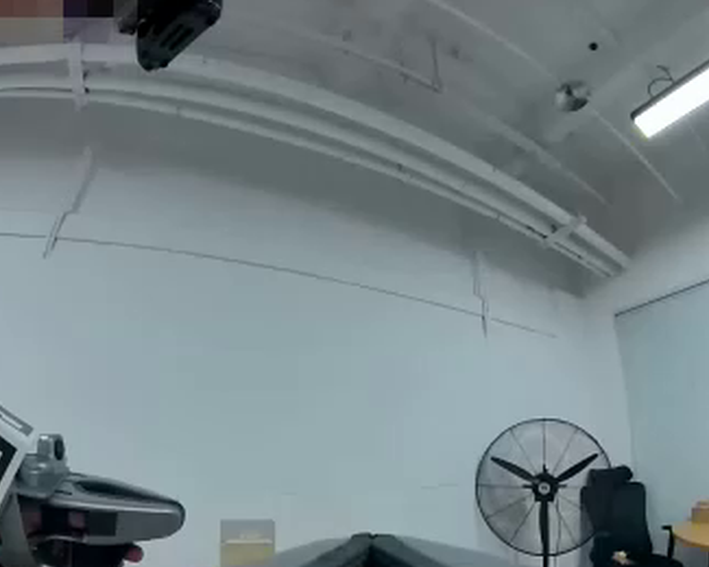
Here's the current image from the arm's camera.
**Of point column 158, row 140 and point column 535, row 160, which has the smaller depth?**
Point column 158, row 140

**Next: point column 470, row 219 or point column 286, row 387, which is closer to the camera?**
Point column 286, row 387

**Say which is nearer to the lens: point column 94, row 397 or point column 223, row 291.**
Point column 94, row 397

